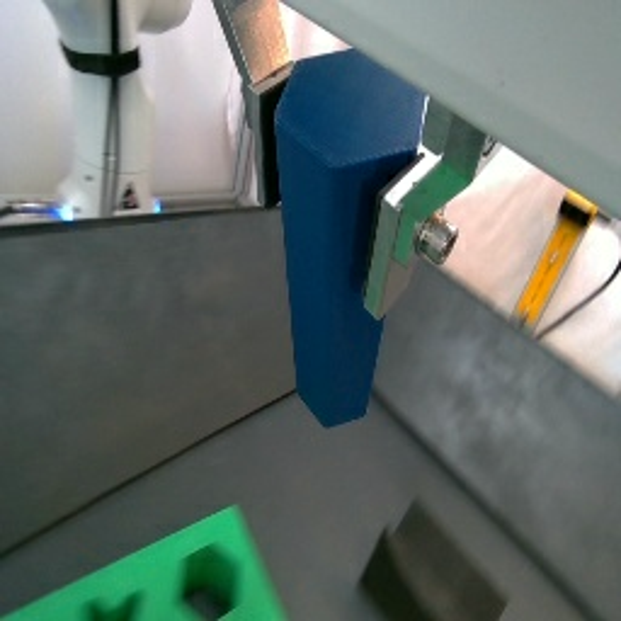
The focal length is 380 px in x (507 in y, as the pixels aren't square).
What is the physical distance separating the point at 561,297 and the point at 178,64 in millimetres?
913

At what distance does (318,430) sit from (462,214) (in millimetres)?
413

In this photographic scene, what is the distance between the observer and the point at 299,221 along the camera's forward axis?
0.469 feet

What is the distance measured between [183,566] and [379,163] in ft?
1.017

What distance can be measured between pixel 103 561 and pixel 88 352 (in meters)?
0.151

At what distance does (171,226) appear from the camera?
46.5 centimetres

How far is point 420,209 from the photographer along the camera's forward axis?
11.6cm

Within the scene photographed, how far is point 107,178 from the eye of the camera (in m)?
0.545

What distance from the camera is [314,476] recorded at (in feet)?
1.588

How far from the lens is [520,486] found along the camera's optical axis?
1.708 ft

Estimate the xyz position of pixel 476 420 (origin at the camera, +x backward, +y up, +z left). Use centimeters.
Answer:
(-56.6, -12.1, -26.0)

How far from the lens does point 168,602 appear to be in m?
0.294

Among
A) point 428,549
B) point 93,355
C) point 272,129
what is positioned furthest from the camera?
point 428,549

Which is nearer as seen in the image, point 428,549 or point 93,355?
point 93,355

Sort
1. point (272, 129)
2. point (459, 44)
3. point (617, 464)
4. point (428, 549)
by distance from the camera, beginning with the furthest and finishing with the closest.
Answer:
1. point (617, 464)
2. point (428, 549)
3. point (272, 129)
4. point (459, 44)

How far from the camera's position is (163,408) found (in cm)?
43.4

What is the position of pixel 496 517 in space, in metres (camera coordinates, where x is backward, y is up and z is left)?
(-0.522, -0.213, -0.267)

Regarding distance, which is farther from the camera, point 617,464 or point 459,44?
point 617,464

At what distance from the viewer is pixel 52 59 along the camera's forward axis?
0.690 metres

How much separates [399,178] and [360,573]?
1.260ft

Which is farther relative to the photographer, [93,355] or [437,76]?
[93,355]

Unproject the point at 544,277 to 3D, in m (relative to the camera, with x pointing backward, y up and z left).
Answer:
(-0.612, 0.043, -0.392)

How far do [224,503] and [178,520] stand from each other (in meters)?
0.051
